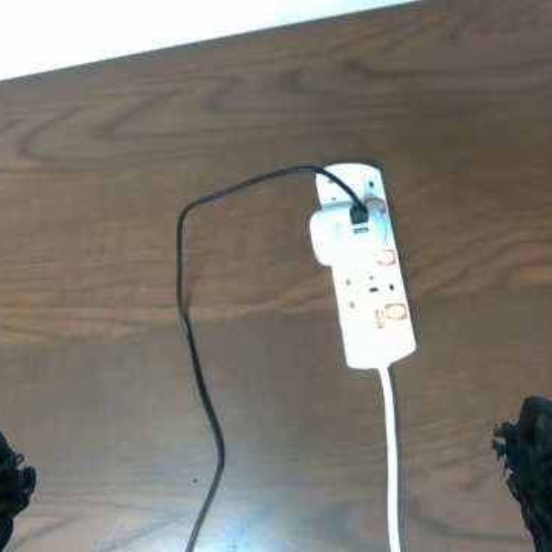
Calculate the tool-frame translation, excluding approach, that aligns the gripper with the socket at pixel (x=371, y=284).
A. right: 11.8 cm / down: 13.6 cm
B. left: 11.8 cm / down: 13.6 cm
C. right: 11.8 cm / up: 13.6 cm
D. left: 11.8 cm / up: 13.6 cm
A.
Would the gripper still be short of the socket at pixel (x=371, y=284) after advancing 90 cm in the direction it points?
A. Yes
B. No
B.
